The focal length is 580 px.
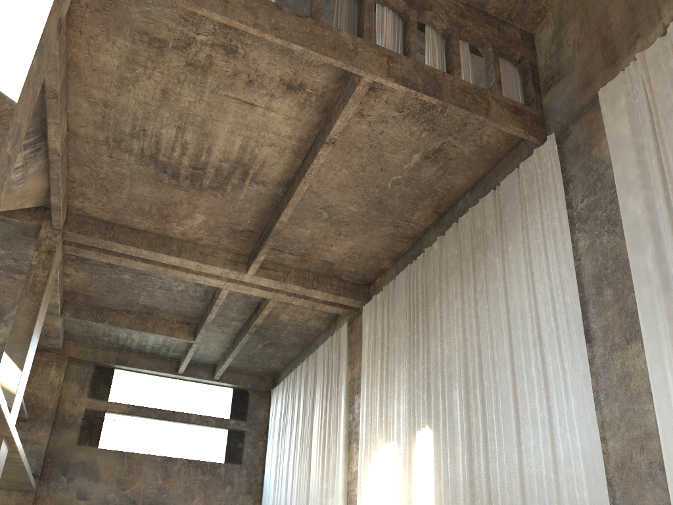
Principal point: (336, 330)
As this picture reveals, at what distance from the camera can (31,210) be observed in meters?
13.7

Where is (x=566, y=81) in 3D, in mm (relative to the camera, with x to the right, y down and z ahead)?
(4072, -4408, 10238)

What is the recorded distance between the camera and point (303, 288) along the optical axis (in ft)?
52.3

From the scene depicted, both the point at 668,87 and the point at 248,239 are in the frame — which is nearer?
the point at 668,87

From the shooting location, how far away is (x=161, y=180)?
12755mm

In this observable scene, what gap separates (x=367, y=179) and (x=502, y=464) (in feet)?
21.3

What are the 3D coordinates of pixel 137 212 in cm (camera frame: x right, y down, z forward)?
(-481, -284, 1391)

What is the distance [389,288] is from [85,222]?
7727 millimetres

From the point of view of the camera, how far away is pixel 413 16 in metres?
10.1

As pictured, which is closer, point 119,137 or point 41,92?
point 41,92

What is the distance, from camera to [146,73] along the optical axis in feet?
33.1

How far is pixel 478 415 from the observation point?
10442 mm

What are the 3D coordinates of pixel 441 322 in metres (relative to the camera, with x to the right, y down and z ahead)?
(2.24, -0.17, 12.27)

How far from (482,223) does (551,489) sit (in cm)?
547

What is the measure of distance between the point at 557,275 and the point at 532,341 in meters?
1.12

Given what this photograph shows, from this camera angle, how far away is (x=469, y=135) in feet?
36.4

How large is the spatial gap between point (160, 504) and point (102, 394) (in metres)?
4.66

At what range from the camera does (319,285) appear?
635 inches

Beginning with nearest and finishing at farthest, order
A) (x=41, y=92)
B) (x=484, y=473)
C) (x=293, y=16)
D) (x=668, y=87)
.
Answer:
(x=668, y=87) < (x=293, y=16) < (x=484, y=473) < (x=41, y=92)

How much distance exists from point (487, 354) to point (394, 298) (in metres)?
4.50

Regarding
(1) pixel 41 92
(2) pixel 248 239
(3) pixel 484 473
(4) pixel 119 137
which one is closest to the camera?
(3) pixel 484 473

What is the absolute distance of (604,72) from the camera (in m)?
9.37

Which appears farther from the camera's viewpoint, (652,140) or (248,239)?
(248,239)
